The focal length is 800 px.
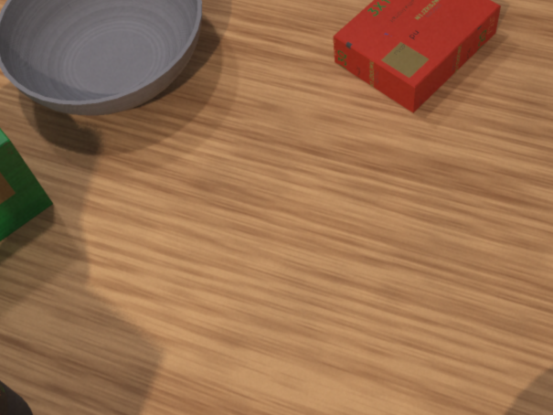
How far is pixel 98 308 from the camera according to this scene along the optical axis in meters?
0.48

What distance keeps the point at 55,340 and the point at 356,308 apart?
0.18 metres

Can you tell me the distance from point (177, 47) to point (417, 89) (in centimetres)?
17.4

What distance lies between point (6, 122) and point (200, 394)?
0.25 meters

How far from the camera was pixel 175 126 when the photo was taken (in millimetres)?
549

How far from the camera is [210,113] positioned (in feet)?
1.81

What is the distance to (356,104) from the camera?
54.2cm

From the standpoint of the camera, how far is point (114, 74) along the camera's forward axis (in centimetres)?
57.4

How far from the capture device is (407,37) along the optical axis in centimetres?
53.1

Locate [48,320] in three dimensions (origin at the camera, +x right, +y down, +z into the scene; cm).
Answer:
(-13.9, 6.9, 48.5)

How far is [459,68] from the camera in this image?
54.7 cm

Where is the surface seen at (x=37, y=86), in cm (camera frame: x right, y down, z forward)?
(-16.6, -8.4, 55.6)

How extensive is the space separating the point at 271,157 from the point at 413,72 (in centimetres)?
10.6

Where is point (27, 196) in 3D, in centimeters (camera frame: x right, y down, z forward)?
(-15.8, -0.7, 50.6)

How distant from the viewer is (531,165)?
1.653 feet

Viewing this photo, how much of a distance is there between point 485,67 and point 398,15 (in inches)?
2.70

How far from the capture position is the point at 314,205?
50.6 cm
